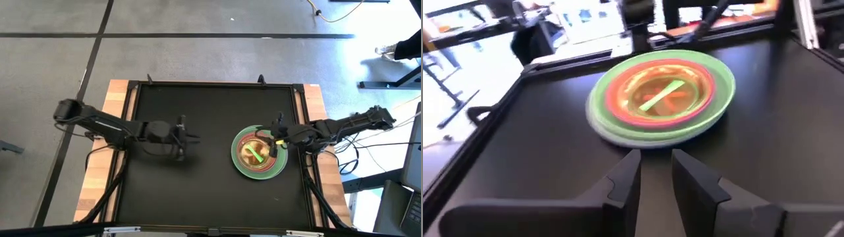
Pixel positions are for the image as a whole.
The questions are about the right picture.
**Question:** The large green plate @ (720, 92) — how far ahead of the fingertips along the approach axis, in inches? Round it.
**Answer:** 10 in

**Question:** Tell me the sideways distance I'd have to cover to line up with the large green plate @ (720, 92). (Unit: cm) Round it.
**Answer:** 14 cm to the right

